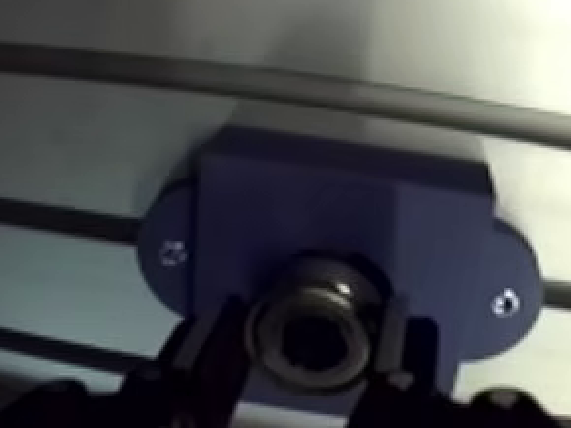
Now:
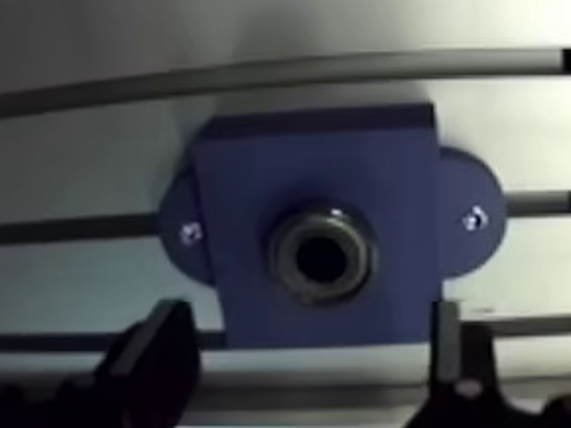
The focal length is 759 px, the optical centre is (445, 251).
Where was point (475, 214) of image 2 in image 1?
[506, 296]
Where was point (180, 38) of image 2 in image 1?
[206, 24]
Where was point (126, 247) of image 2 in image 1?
[96, 251]
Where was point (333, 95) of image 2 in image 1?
[372, 130]
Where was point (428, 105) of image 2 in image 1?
[482, 166]
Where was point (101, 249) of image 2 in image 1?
[64, 245]
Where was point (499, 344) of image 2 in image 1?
out of view
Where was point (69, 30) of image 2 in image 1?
out of view
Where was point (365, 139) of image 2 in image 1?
[405, 193]
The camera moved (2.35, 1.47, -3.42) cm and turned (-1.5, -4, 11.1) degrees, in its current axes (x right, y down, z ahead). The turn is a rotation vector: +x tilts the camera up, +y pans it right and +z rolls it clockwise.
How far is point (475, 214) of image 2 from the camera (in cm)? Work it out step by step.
Same point in image 1: (506, 296)
Lens distortion: small
With the camera's turn undone = (506, 296) rotated by (1.5, 4, -11.1) degrees = (565, 259)
Disparity in x = 565 - 475 = 90 px
Pixels from centre = 565 - 445 = 120 px
Depth = (focal length · move right - pixels from centre · move ahead) / disparity = (759 · 2.35 - 120 · (-3.42)) / 90 = (1783.65 - (-410.4)) / 90 = 2194.05 / 90 = 24.4 cm
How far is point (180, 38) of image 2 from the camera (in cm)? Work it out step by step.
Same point in image 1: (206, 24)
Lens distortion: too large to triangulate
Depth ≈ 22.5 cm
